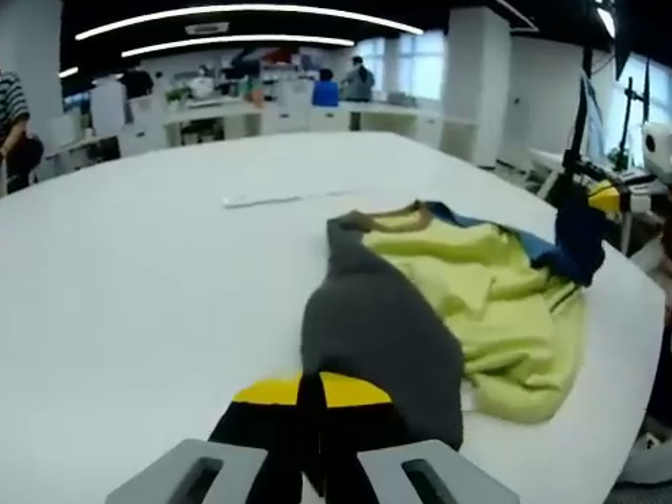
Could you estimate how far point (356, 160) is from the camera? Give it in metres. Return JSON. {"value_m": 0.709}
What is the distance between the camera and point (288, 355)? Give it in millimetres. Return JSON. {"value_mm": 217}
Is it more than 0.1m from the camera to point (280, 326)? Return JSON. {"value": true}
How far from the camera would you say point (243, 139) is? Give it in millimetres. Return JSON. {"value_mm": 914}
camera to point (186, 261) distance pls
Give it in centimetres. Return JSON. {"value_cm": 31.0}
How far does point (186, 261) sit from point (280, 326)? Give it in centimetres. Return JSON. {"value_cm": 15.6}
